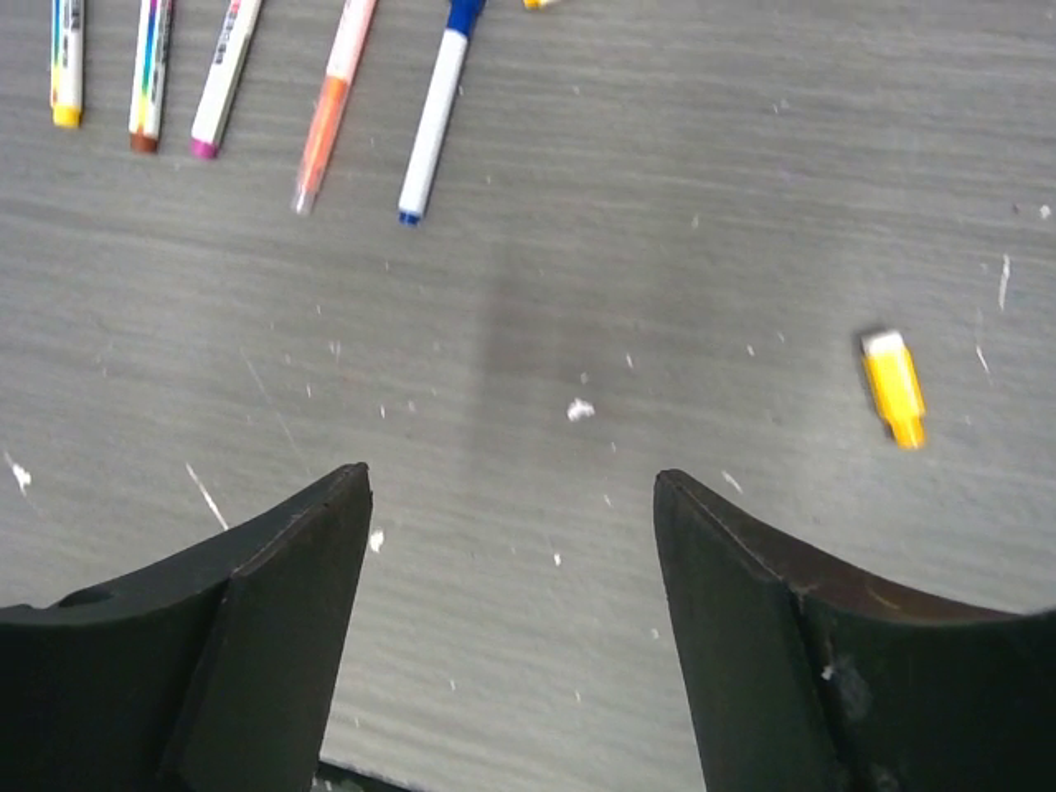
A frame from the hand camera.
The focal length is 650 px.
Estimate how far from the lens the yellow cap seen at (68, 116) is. About 27.5 cm
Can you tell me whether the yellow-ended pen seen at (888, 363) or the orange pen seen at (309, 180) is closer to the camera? The yellow-ended pen
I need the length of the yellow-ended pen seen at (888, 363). About 4.2 cm
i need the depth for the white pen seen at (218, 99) About 25.9 cm
